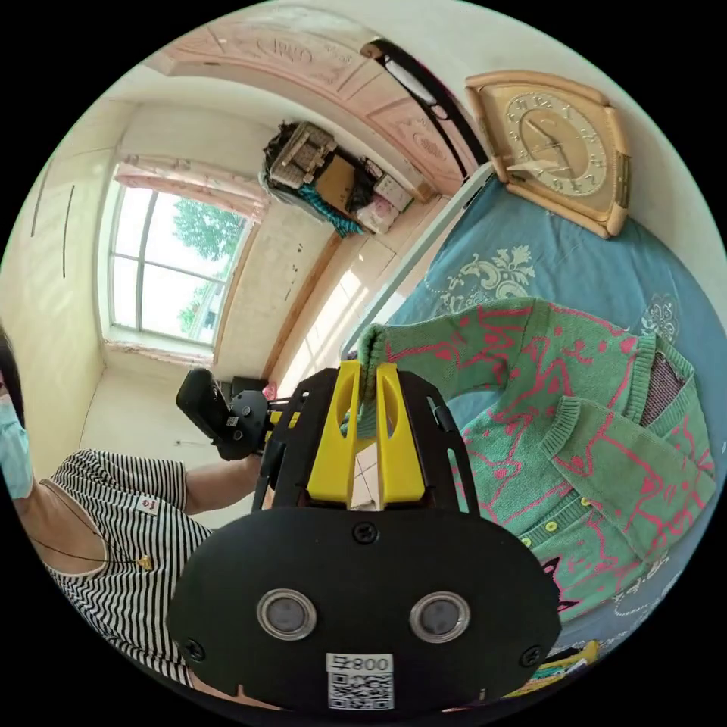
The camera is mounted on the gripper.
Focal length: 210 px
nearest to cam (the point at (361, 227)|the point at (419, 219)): point at (419, 219)
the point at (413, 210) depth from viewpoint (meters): 1.9
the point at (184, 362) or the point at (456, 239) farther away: point at (184, 362)
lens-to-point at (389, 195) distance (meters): 1.8
